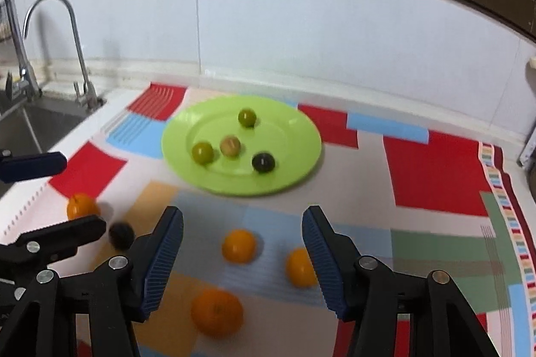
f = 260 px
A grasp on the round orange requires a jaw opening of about 3 centimetres.
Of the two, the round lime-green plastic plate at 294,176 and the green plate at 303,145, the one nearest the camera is the round lime-green plastic plate.
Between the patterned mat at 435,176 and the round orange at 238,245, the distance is 31 centimetres.
